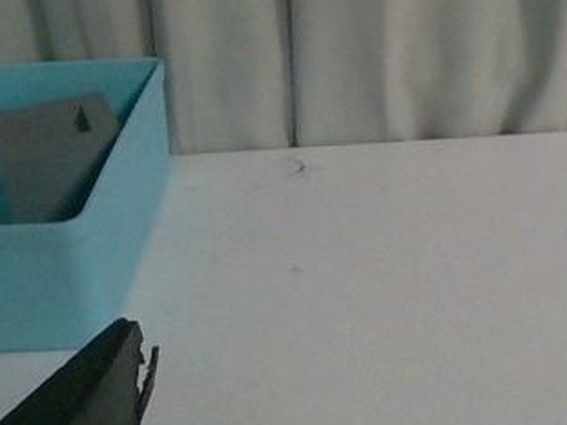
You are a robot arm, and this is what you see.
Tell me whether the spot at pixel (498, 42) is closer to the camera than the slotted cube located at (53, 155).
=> No
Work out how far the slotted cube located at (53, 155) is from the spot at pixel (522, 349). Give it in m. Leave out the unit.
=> 0.342
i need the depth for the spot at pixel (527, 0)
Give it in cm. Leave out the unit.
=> 59.3
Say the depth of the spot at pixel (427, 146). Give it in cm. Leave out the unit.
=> 65.9
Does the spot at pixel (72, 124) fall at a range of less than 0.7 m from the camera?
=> Yes
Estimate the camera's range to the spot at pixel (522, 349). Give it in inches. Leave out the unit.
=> 17.7
